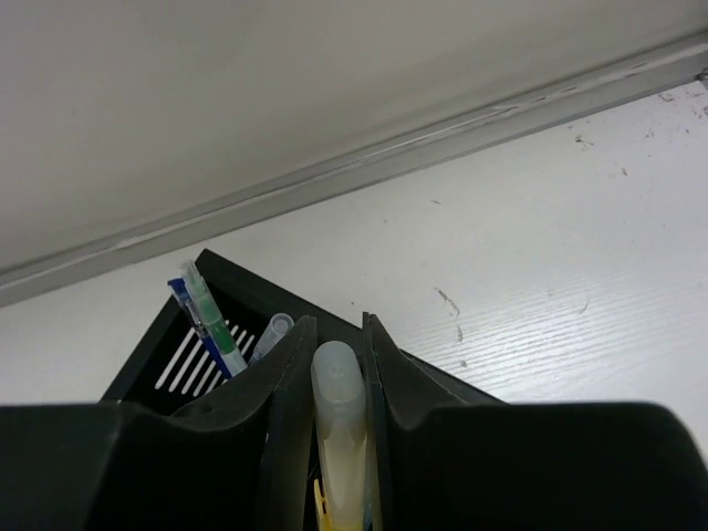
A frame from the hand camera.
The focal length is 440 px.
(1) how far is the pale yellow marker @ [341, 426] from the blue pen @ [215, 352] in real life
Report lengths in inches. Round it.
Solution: 5 inches
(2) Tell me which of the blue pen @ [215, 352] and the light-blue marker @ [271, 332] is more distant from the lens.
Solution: The blue pen
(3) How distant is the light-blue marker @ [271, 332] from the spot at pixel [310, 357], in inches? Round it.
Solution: 4 inches
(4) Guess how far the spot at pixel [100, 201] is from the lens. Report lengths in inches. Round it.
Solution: 15 inches
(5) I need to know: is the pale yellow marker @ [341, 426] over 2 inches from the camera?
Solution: Yep
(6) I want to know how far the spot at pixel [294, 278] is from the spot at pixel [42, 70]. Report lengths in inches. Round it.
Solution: 9 inches
